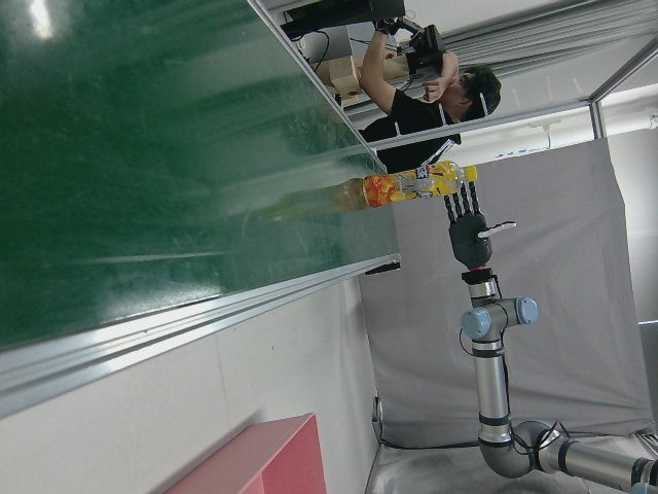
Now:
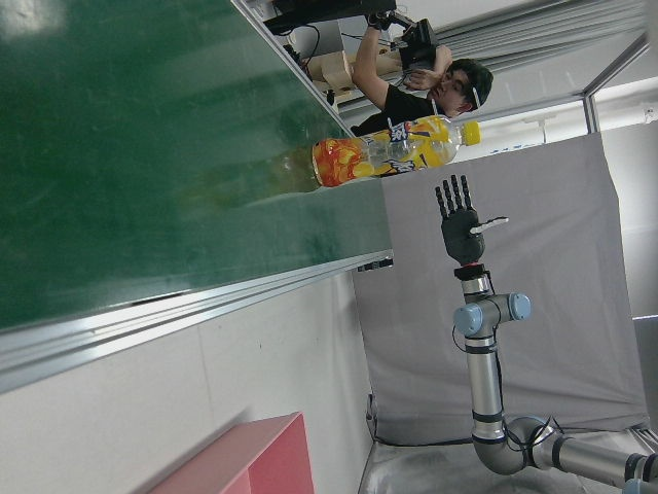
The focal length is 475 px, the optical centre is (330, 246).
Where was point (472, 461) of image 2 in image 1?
[478, 464]
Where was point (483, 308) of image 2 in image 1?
[491, 312]
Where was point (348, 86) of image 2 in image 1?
[355, 91]
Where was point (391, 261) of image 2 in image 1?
[398, 265]
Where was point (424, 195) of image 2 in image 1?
[431, 199]
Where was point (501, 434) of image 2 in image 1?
[507, 438]
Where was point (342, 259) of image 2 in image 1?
[354, 263]
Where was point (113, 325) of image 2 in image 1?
[164, 329]
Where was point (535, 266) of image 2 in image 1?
[541, 270]
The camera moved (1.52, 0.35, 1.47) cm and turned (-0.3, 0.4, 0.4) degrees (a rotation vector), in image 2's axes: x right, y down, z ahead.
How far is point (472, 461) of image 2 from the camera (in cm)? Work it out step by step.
Match in image 1: (478, 464)
Lens distortion: small
Corrected for the turn = (478, 464) rotated by (0.3, -0.4, -0.4) degrees = (476, 460)
Disparity in x = 476 - 472 = 4 px, too small to triangulate
Estimated depth ≈ 152.0 cm
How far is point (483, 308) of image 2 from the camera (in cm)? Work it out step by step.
Match in image 1: (491, 312)
Lens distortion: small
Corrected for the turn = (491, 312) rotated by (0.3, -0.4, -0.4) degrees = (488, 308)
Disparity in x = 488 - 483 = 5 px, too small to triangulate
Estimated depth ≈ 123.6 cm
